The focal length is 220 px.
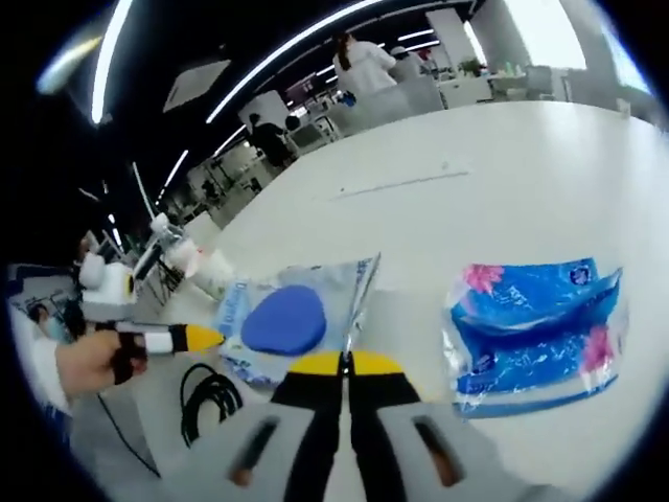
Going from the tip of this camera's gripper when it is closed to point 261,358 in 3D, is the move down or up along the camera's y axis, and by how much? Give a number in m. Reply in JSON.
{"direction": "down", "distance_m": 0.042}

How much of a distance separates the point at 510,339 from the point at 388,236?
0.585 ft

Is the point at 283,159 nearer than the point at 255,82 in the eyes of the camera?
Yes

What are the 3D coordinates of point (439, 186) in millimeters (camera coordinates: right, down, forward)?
(135, -96, 280)

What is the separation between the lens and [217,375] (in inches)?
7.47

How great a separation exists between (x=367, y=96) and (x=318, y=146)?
72.49 inches

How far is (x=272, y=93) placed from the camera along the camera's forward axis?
4218mm

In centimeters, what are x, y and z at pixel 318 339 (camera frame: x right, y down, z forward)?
(-2.1, 6.9, 17.0)

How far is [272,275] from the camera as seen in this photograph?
307mm

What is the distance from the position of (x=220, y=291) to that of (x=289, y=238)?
0.491ft

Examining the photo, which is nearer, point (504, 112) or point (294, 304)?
point (294, 304)

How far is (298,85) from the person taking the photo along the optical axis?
2705 mm

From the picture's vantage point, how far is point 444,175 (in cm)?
29.5

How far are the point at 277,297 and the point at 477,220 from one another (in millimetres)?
231

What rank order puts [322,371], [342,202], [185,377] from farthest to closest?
[342,202], [185,377], [322,371]

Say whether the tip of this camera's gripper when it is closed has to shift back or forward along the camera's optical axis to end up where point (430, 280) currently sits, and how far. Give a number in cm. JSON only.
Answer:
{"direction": "forward", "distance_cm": 5.4}

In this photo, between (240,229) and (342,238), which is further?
(240,229)

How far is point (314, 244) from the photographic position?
317mm

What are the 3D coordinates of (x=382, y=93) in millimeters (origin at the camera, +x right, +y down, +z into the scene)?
(214, -911, 983)

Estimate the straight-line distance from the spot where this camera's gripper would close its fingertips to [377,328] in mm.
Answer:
47

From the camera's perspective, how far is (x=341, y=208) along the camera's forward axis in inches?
14.35

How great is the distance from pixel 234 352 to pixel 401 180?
0.342 m

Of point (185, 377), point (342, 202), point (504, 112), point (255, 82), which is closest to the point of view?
point (185, 377)

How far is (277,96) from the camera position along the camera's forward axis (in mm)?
4302

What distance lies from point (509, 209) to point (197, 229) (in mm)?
2228

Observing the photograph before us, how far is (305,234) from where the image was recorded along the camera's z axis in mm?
351

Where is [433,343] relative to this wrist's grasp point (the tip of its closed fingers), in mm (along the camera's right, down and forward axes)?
(53, 9, 12)
